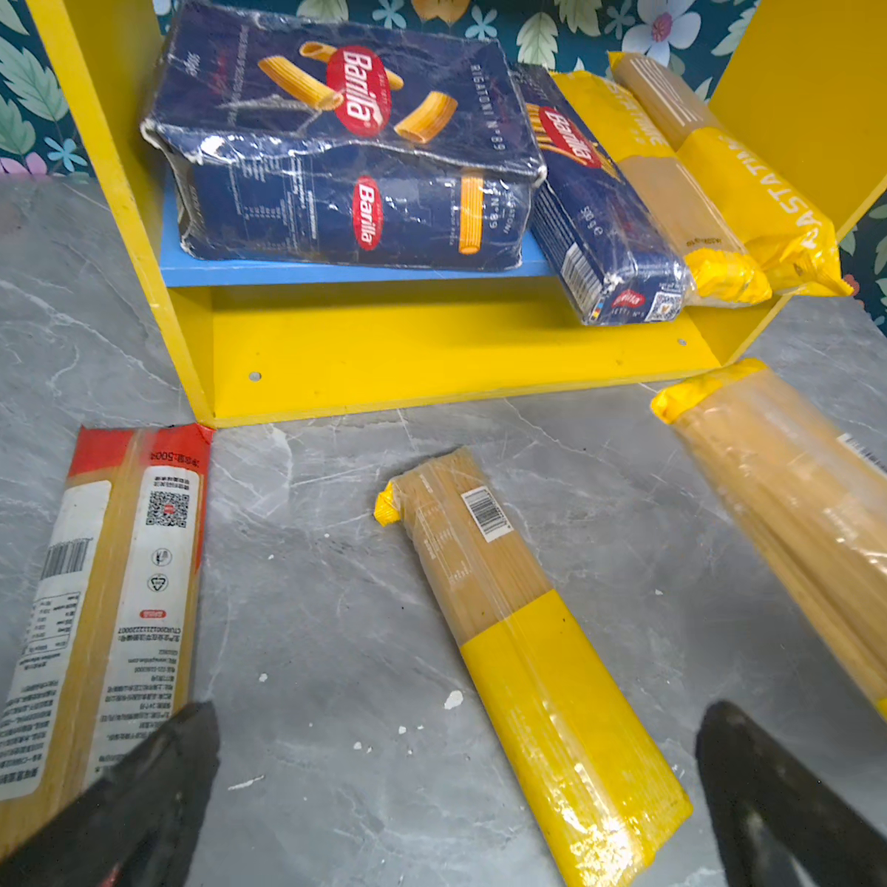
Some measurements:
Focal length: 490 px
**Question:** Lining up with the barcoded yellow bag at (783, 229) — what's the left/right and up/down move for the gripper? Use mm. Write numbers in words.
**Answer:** Right two hundred twenty-six millimetres, up sixty-two millimetres

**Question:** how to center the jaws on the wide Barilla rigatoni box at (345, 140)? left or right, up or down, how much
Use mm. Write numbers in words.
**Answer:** Left fifty-four millimetres, up one hundred five millimetres

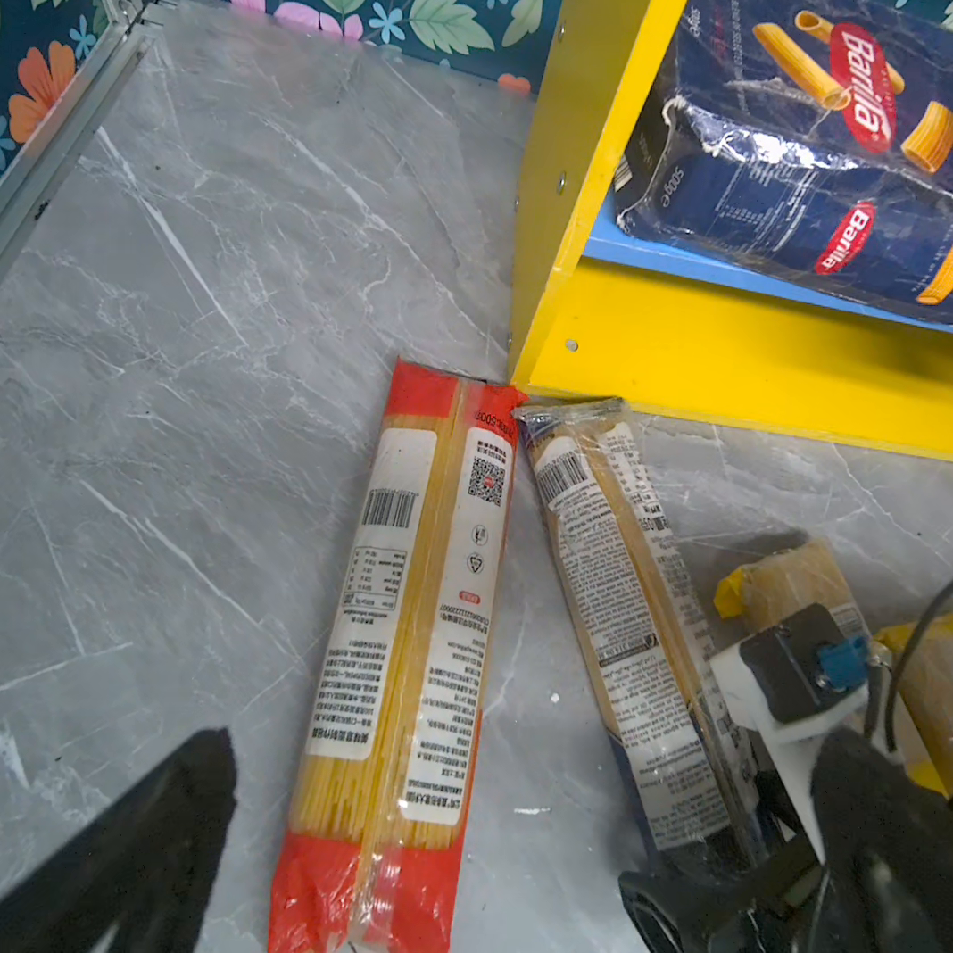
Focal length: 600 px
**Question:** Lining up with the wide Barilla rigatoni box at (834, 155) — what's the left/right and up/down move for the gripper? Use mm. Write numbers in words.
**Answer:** Right one hundred thirty millimetres, up seventy millimetres

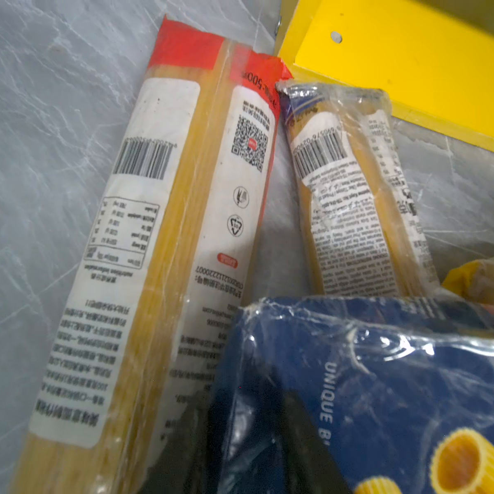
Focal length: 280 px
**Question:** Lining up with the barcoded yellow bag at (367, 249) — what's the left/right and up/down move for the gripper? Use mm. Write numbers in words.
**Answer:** Right sixty-nine millimetres, up nineteen millimetres

